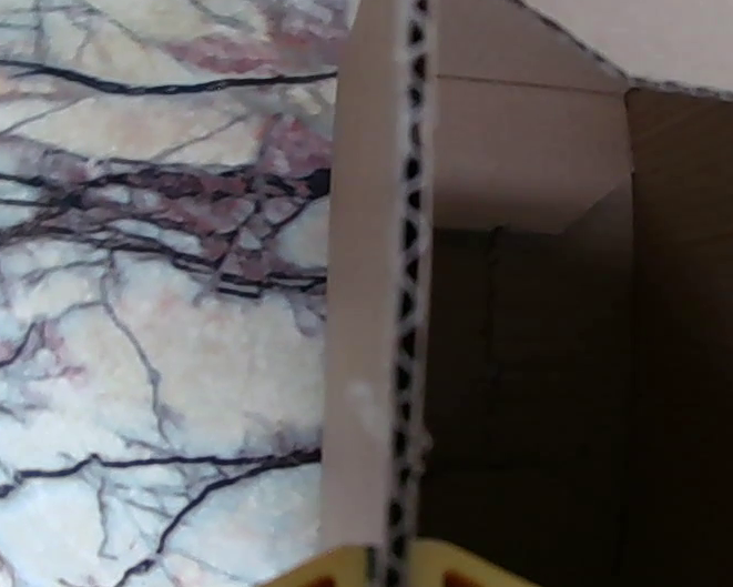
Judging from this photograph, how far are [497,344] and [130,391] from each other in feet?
0.507

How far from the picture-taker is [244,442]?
1.006 ft

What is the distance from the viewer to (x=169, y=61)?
13.09 inches

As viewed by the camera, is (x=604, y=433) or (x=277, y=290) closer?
(x=604, y=433)

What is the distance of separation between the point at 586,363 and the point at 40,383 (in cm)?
23.1

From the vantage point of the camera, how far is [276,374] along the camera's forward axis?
0.313 metres

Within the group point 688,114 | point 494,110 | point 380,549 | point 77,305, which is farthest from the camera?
point 77,305

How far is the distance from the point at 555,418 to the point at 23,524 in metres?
0.232

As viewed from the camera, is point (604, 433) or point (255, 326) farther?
point (255, 326)

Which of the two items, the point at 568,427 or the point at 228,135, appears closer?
the point at 568,427

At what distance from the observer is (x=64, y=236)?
1.031 feet

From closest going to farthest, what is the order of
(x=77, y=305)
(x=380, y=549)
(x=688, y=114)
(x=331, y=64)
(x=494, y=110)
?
(x=380, y=549) < (x=688, y=114) < (x=494, y=110) < (x=77, y=305) < (x=331, y=64)

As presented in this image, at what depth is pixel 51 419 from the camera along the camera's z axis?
0.983ft

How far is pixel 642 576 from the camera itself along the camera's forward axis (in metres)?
0.266

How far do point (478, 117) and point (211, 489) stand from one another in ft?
0.613

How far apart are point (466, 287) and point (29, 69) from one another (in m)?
0.234

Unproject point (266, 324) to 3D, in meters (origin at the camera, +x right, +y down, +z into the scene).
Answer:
(-0.043, 0.013, 0.316)

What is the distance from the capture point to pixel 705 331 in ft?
0.787

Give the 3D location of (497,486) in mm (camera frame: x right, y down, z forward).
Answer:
(51, 77, 283)

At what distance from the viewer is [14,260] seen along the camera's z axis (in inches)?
12.21

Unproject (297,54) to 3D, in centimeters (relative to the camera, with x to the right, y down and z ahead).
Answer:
(-3.3, -11.2, 33.9)

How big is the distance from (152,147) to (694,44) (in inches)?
10.01

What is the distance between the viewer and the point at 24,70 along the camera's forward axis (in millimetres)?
326
